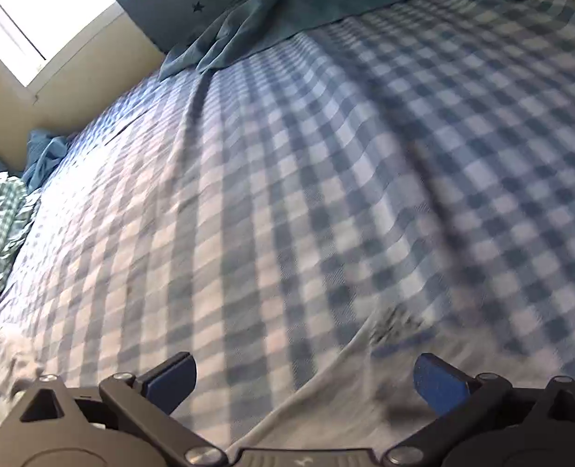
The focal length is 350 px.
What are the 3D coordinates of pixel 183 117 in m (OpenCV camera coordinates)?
(-0.160, -0.182, 0.495)

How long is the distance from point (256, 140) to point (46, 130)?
106.3cm

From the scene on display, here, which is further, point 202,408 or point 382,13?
point 382,13

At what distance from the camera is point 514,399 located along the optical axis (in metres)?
0.069

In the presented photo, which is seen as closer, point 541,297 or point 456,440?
point 456,440

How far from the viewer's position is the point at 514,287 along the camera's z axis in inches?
6.20

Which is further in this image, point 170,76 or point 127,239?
point 170,76

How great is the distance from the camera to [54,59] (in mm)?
822

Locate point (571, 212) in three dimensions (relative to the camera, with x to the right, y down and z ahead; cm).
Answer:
(17.8, -2.0, 16.3)

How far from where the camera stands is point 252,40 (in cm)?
59.6

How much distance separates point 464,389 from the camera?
8.2 cm

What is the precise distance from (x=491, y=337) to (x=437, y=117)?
19.6 cm

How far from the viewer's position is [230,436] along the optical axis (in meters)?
0.182

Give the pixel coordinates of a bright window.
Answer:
(32, 11)

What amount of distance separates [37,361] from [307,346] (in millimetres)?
375

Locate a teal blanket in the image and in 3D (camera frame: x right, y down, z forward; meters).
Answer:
(283, 2), at (-0.015, -0.490, 0.609)

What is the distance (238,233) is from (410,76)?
0.239 metres

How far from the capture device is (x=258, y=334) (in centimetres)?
21.8

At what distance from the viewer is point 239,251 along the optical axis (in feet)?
0.895
